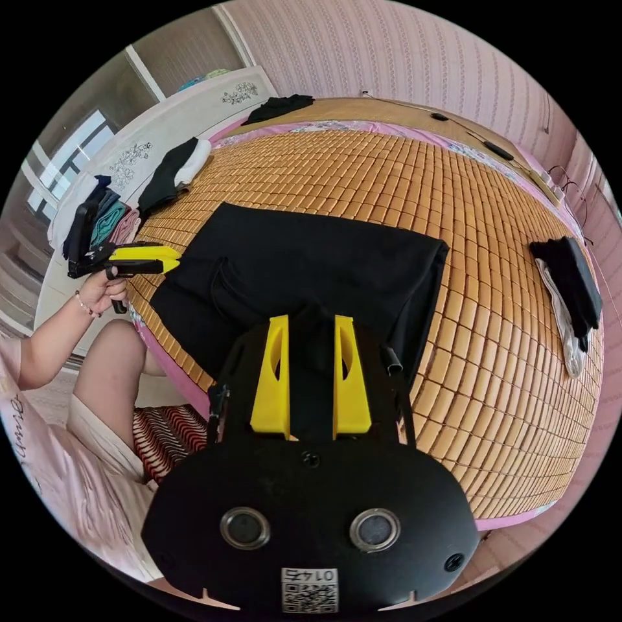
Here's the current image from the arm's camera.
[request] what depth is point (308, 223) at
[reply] Approximately 11.6 inches.
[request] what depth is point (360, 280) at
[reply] Approximately 9.4 inches.
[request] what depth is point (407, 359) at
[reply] Approximately 7.6 inches.
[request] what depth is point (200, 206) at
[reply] Approximately 17.3 inches.
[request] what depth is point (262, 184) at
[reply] Approximately 15.8 inches.
